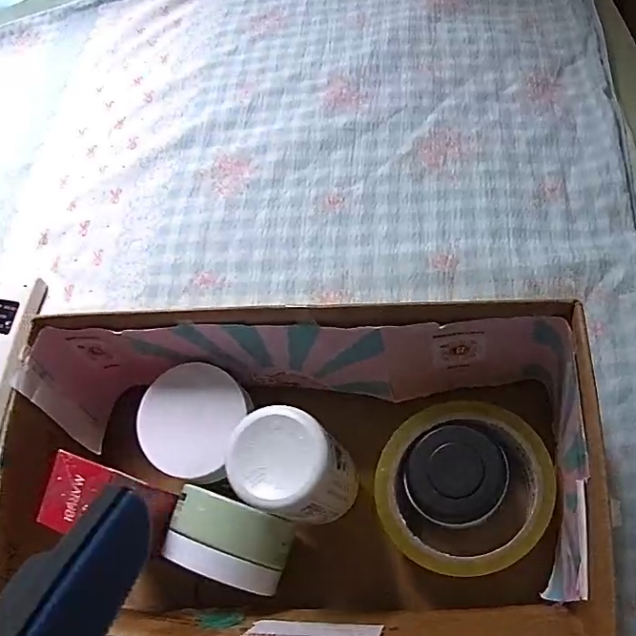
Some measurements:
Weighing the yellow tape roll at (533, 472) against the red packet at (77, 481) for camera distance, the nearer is the red packet.
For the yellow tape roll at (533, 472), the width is 0.10 m.
